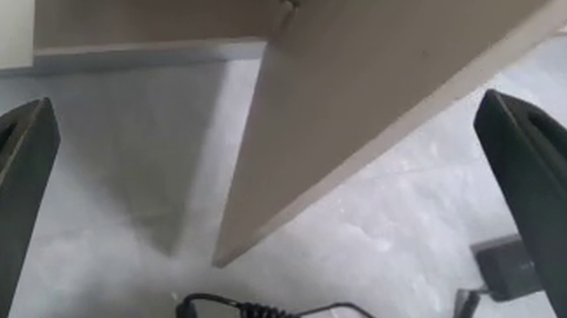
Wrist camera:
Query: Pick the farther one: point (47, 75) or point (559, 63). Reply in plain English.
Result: That would be point (559, 63).
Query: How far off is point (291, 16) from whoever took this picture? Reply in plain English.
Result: That's 822 millimeters.
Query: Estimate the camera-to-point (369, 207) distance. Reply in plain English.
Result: It's roughly 1043 millimeters from the lens.
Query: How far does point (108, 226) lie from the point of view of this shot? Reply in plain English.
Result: Looks like 833 millimeters.
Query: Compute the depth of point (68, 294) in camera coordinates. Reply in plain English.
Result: I'd estimate 779 millimeters.
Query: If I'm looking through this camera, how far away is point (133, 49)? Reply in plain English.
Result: 814 millimeters, roughly.
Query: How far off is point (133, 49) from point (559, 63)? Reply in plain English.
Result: approx 1089 millimeters
